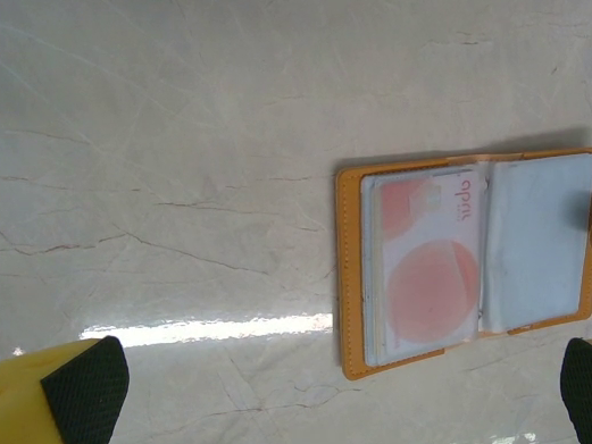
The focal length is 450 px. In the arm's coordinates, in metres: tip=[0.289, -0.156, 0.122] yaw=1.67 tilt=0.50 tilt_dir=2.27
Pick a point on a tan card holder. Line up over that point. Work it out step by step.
Tan card holder: at (472, 261)
Going straight down, the gripper lands at: (238, 238)
Offset right in the image ≈ 0.114 m
Offset up in the image ≈ -0.023 m
Image right, in the arm's axes = (cos(yaw), sin(yaw)) = (cos(1.67), sin(1.67)) = (-0.099, 0.995)
Image up, in the arm's axes = (-sin(yaw), cos(yaw)) = (-0.995, -0.099)
Move = offset right × image right + offset up × image up = 0.114 × (-0.099, 0.995) + (-0.023) × (-0.995, -0.099) = (0.012, 0.116) m
Target = tip + move = (0.289, -0.156) + (0.012, 0.116) = (0.301, -0.040) m
Length of the move = √(0.012² + 0.116²) = 0.117 m
Lined up to begin with (within 0.02 m)? 0.117 ≥ 0.02, so no
